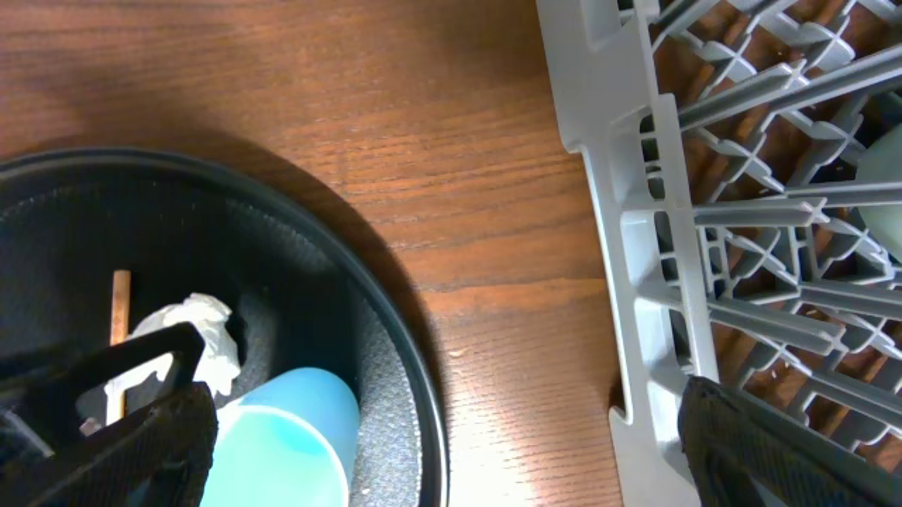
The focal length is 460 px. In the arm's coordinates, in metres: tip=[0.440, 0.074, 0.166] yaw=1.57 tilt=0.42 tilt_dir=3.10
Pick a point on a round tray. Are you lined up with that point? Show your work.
Round tray: pixel (155, 213)
Spot straight below the gripper: (443, 307)
Offset right in the image ≈ -0.166 m
Offset up in the image ≈ 0.054 m
Image right, in the arm's axes = (cos(yaw), sin(yaw)) = (cos(1.57), sin(1.57)) = (0.001, 1.000)
Image up, in the arm's axes = (-sin(yaw), cos(yaw)) = (-1.000, 0.001)
Move = offset right · image right + offset up · image up = -0.166 · (0.001, 1.000) + 0.054 · (-1.000, 0.001) = (-0.054, -0.166) m
Goal = tip + move = (0.440, 0.074) + (-0.054, -0.166) = (0.386, -0.092) m
Distance to move = √((-0.054)² + (-0.166)²) = 0.175 m
Lined up (within 0.02 m)? 0.175 ≥ 0.02, so no
